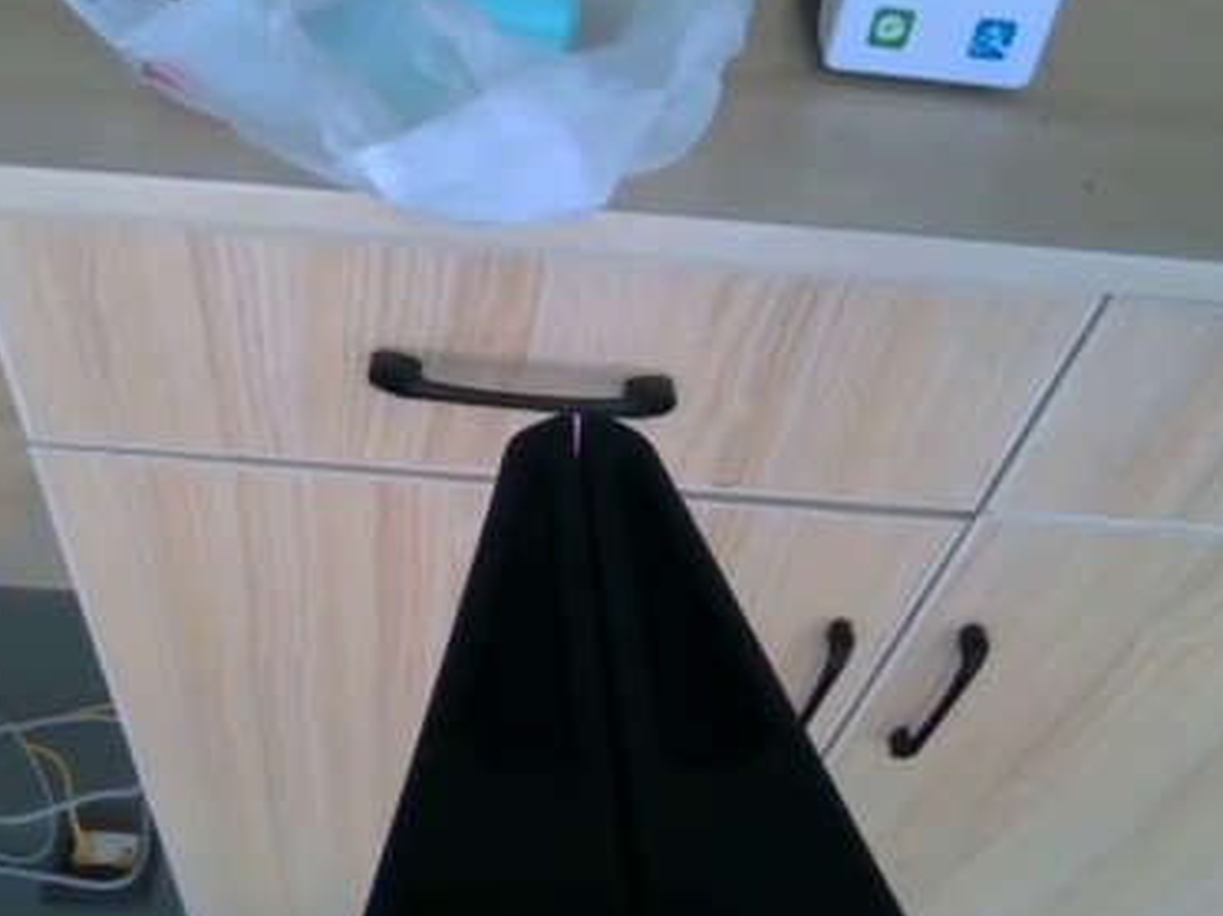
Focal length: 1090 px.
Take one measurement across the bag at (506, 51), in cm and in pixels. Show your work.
True size ≈ 20.6 cm
Edge pixels: (120, 51), (736, 51)
Size in pixels = 736 - 120 = 616 px
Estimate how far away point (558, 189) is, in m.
0.314
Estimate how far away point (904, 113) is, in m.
0.430
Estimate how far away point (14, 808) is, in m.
1.231
